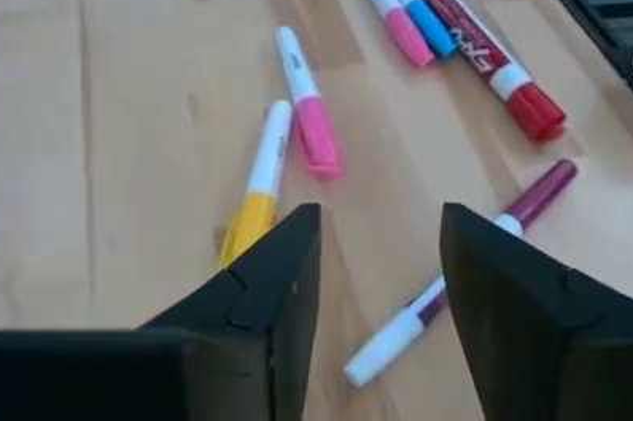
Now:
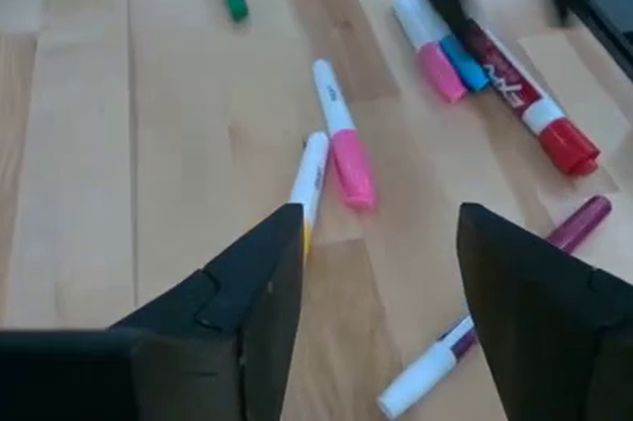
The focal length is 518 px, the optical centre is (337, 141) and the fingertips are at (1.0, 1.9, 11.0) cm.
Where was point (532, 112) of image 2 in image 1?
[499, 76]
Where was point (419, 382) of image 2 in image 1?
[386, 350]
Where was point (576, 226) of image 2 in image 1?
[542, 190]
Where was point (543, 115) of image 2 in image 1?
[510, 80]
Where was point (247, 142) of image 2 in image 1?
[207, 112]
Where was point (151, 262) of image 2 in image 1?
[108, 241]
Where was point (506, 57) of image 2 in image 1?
[474, 22]
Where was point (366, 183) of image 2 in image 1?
[332, 151]
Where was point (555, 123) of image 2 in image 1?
[523, 88]
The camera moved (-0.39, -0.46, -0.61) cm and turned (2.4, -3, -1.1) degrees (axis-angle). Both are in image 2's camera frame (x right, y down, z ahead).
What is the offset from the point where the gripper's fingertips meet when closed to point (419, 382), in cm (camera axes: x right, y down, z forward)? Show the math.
In image 1: (386, 350)
Lens distortion: small
With the camera's turn undone = (386, 350) rotated by (-2.4, 3, 1.1) degrees = (410, 378)
Disparity in x = 410 - 419 = -9 px, too small to triangulate
Estimated depth ≈ 17.4 cm
Right of the camera = (x - centre x) * depth / focal length = (419 - 337) * 17.4 / 518 = 2.8 cm
Down from the camera = (y - centre y) * depth / focal length = (382 - 141) * 17.4 / 518 = 8.1 cm
Offset = (right, down, depth) - fingertips = (2.8, 8.1, 17.4) - (1.0, 1.9, 11.0) = (1.8, 6.2, 6.4) cm
Would closing now pinch that exact spot? no
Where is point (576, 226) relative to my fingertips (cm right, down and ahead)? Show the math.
In image 1: (542, 190)
Lens distortion: small
With the camera's turn undone = (542, 190) rotated by (-2.4, 3, 1.1) degrees = (574, 218)
Disparity in y = 218 - 226 = -8 px, too small to triangulate
Estimated depth ≈ 21.9 cm
Right of the camera = (x - centre x) * depth / focal length = (576 - 337) * 21.9 / 518 = 10.1 cm
Down from the camera = (y - centre y) * depth / focal length = (226 - 141) * 21.9 / 518 = 3.6 cm
Offset = (right, down, depth) - fingertips = (10.1, 3.6, 21.9) - (1.0, 1.9, 11.0) = (9.1, 1.7, 10.9) cm
Would closing now pinch that exact spot? no
